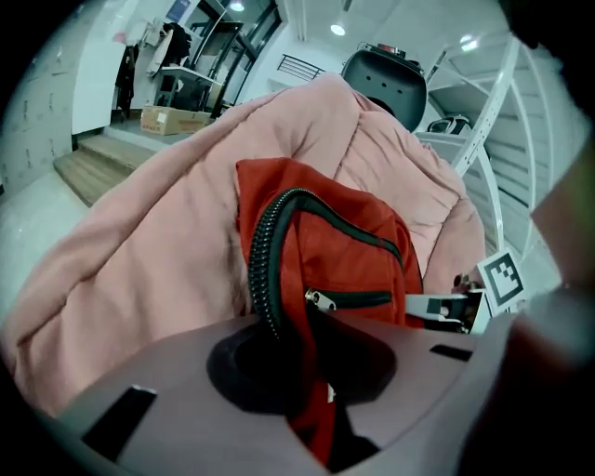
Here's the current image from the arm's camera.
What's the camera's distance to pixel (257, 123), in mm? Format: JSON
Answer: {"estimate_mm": 119}
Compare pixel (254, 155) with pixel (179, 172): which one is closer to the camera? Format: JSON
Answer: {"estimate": "pixel (179, 172)"}
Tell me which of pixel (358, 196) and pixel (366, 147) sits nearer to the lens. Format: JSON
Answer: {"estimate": "pixel (358, 196)"}
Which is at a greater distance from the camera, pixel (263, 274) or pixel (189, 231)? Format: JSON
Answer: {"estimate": "pixel (263, 274)"}
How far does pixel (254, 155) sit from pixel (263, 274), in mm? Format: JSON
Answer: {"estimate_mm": 102}
